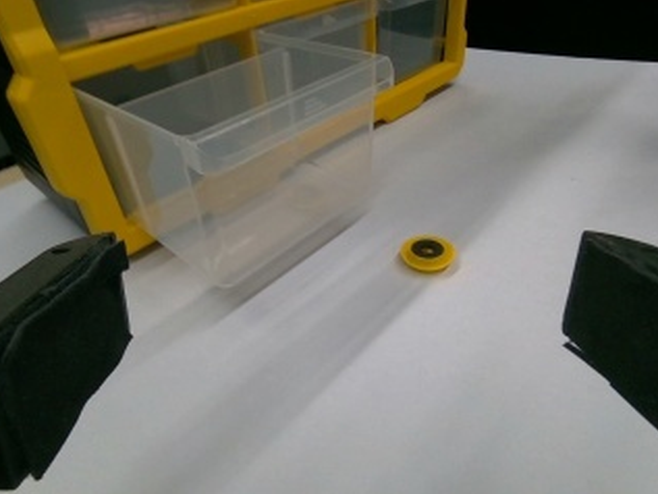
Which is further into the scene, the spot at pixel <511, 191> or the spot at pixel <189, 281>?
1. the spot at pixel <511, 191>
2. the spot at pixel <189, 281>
1.
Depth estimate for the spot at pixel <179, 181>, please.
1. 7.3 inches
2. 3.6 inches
1.
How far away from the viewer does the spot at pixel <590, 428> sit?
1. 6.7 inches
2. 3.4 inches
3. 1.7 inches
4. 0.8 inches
1.
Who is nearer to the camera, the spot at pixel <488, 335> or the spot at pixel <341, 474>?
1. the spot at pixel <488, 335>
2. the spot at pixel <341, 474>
2.
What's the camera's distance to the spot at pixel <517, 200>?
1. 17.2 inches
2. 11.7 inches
2.
